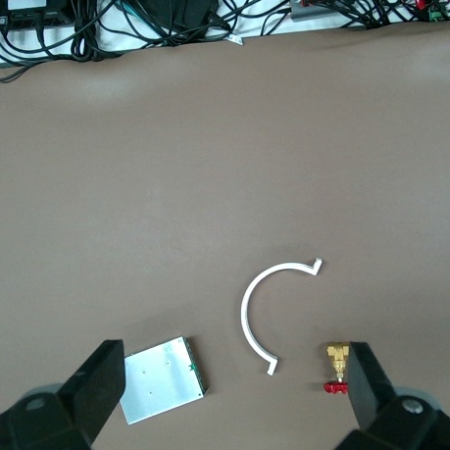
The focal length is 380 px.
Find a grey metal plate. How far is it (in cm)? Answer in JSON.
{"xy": [164, 381], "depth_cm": 58.9}
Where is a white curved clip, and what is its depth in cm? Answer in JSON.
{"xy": [292, 266], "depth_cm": 60.9}
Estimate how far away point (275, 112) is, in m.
0.661
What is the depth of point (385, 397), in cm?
11.4
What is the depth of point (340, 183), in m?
0.640
